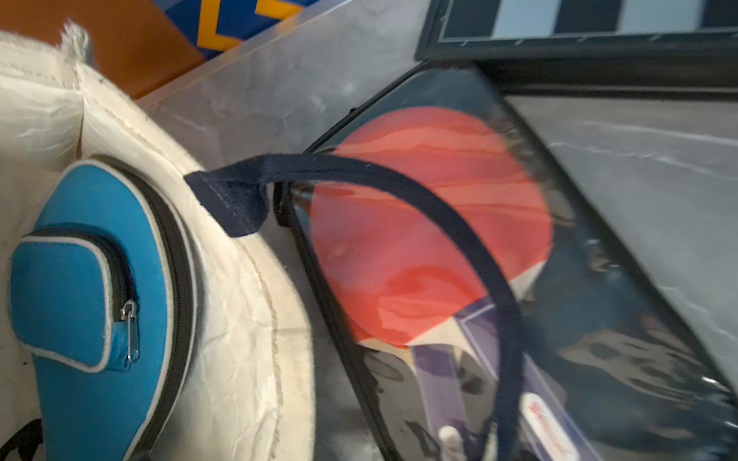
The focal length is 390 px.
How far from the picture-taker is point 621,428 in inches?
8.18

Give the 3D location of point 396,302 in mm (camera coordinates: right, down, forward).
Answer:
(17, 45, 259)

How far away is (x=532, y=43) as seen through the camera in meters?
0.273

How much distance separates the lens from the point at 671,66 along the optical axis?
0.831 ft

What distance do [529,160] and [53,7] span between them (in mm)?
491

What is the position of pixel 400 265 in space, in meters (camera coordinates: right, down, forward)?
(0.020, 0.023, 0.266)

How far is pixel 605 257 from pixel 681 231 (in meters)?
0.052

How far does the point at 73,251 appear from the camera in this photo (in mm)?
223

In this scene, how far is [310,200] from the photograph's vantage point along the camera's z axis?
0.298 meters

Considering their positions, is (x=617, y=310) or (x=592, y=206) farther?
(x=592, y=206)

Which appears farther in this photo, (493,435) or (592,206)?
(592,206)

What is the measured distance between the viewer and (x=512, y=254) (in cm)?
24.9

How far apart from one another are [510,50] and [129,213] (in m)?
0.262

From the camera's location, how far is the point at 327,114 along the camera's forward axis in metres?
0.363

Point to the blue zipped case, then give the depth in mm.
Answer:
[102, 298], 213 mm

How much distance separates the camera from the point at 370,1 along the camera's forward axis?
39.1cm

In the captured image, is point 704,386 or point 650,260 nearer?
point 704,386

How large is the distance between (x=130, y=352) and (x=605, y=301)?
27.2 cm
